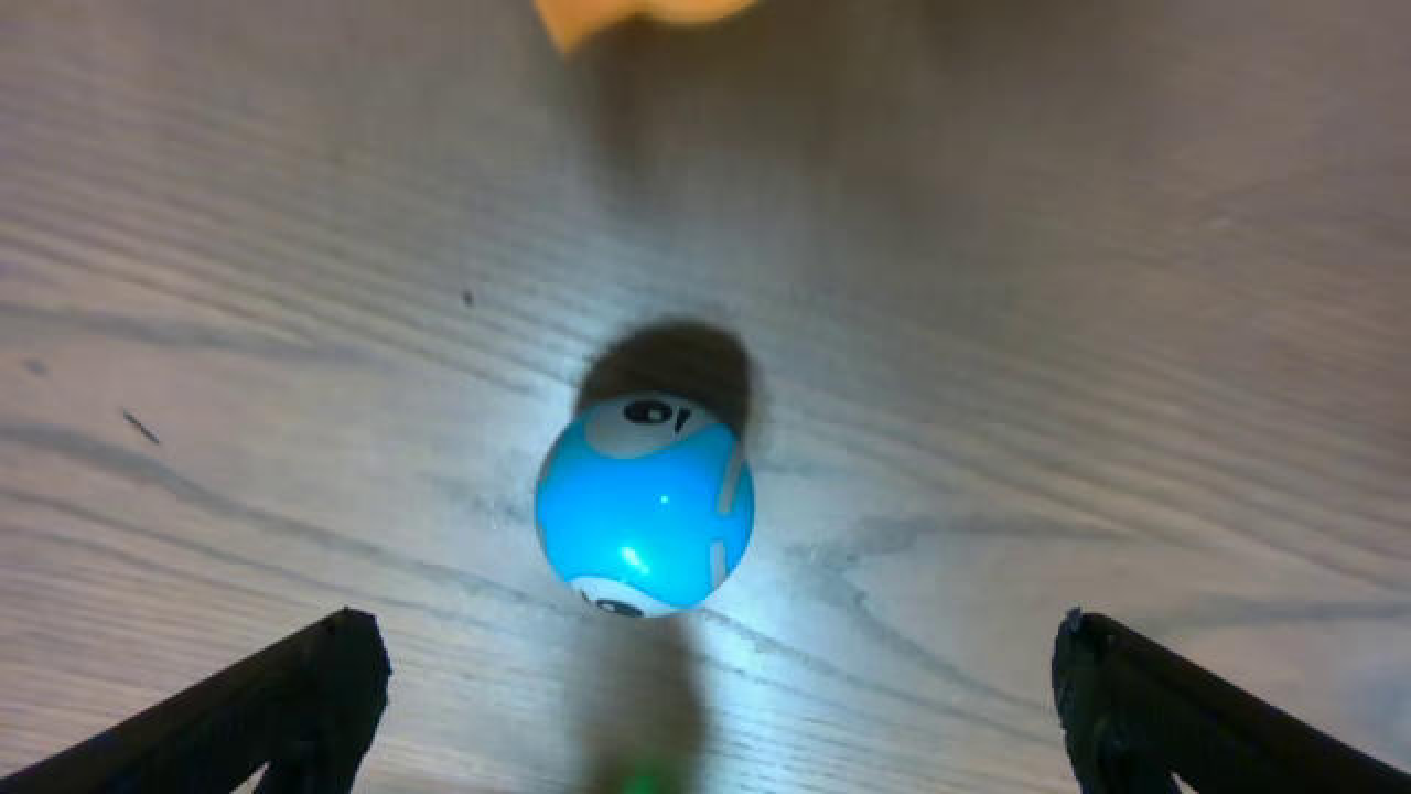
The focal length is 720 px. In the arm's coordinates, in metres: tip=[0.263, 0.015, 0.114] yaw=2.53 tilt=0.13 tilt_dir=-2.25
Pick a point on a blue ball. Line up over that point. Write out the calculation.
Blue ball: pixel (644, 495)
Spot straight below the gripper: (704, 412)
Offset right in the image ≈ -0.015 m
Offset up in the image ≈ -0.014 m
Image right, in the arm's axes = (cos(yaw), sin(yaw)) = (cos(2.53), sin(2.53)) = (-0.819, 0.574)
Image up, in the arm's axes = (-sin(yaw), cos(yaw)) = (-0.574, -0.819)
Move = offset right * image right + offset up * image up = -0.015 * (-0.819, 0.574) + (-0.014) * (-0.574, -0.819) = (0.020, 0.003) m
New position = tip + move = (0.263, 0.015) + (0.020, 0.003) = (0.283, 0.018) m
Length of the move = sqrt(0.020^2 + 0.003^2) = 0.02022 m
Already lined up (within 0.02 m)? 0.02022 >= 0.02, so no
